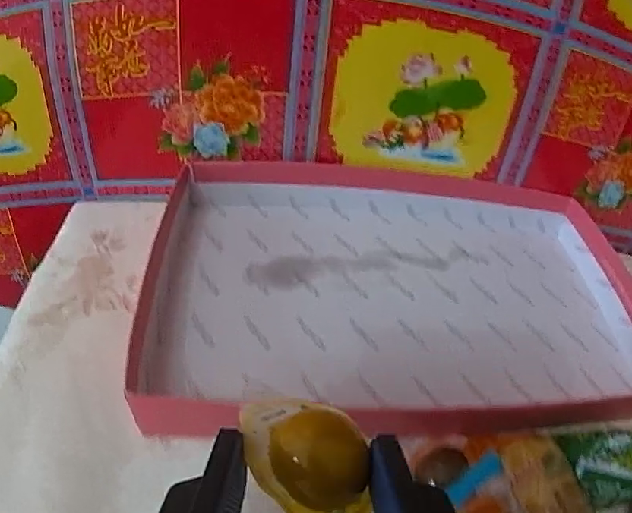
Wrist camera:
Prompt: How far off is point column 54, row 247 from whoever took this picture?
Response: about 26.4 centimeters

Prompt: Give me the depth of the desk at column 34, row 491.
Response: about 14.4 centimeters

